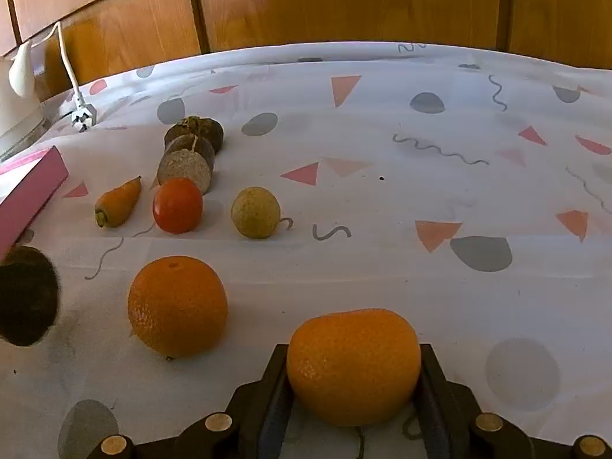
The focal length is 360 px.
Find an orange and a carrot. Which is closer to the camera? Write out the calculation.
Orange: at (352, 365), depth ≈ 9.3 cm
Carrot: at (112, 210), depth ≈ 17.7 cm
Depths: 9.3 < 17.7
Closer: orange
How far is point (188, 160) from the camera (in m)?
0.19
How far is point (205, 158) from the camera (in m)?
0.19
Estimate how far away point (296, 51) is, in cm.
37.7
